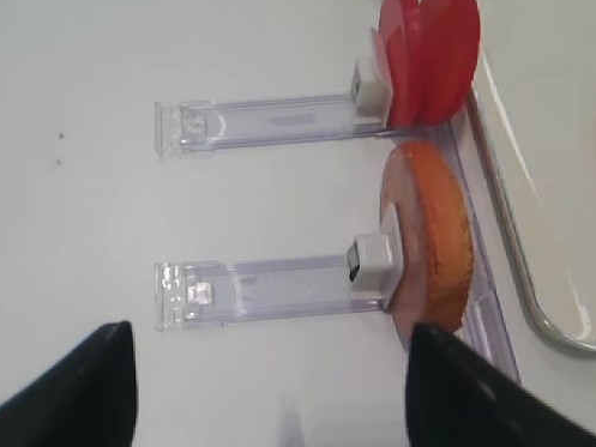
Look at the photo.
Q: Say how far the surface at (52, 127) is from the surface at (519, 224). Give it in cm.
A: 29.6 cm
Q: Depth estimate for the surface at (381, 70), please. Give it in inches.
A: 13.4 in
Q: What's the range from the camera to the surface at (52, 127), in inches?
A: 14.7 in
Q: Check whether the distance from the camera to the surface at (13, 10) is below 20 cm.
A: No
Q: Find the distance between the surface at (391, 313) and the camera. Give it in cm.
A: 32.4 cm
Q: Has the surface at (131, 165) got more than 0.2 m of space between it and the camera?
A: Yes
